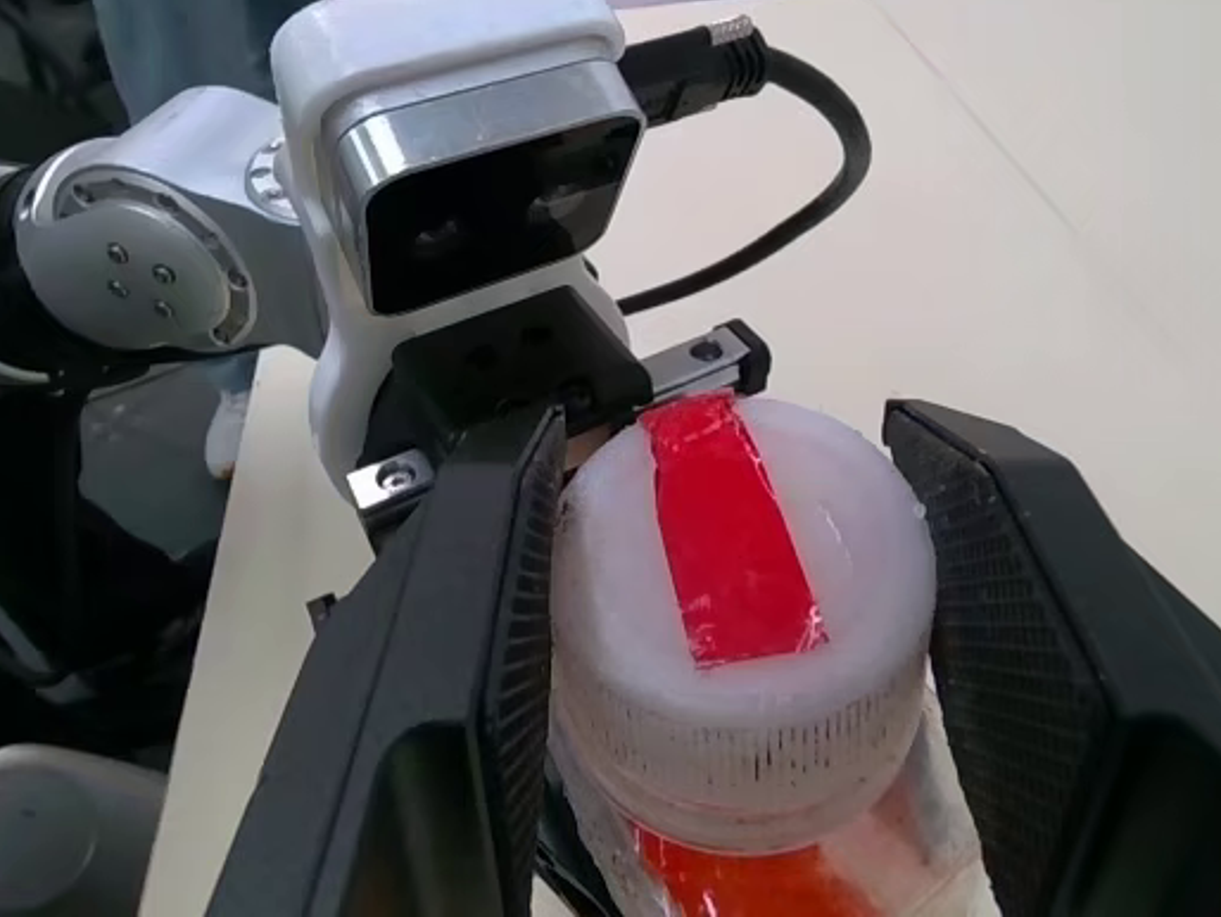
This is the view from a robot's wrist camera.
**Question:** Find the distance between the red strip and the camera. I need it in inches.
**Answer:** 3.2 in

**Question:** Set the gripper width for the red strip: how wide is it (inches)?
**Answer:** 0.5 in

